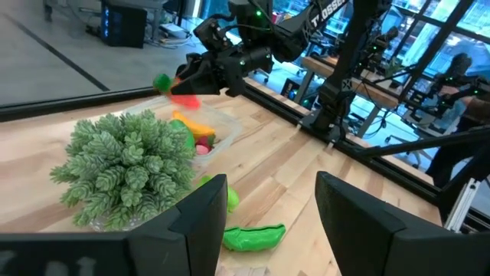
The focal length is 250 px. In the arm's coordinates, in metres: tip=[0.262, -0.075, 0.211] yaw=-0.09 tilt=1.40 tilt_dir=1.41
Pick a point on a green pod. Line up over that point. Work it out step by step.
Green pod: pixel (257, 238)
Going straight down, the gripper lands: below the picture
Offset right in the picture ≈ 0.084 m
Offset up in the picture ≈ 0.137 m
Picture right, in the arm's axes = (cos(yaw), sin(yaw)) = (cos(-0.09), sin(-0.09)) = (0.996, -0.090)
Picture up, in the arm's axes = (-sin(yaw), cos(yaw)) = (0.090, 0.996)
Move = offset right × picture right + offset up × picture up = 0.084 × (0.996, -0.090) + 0.137 × (0.090, 0.996) = (0.096, 0.129) m
Goal = tip + move = (0.262, -0.075) + (0.096, 0.129) = (0.358, 0.054) m
Length of the move = √(0.096² + 0.129²) = 0.161 m
Lined up before the move (within 0.02 m)? 0.161 ≥ 0.02, so no
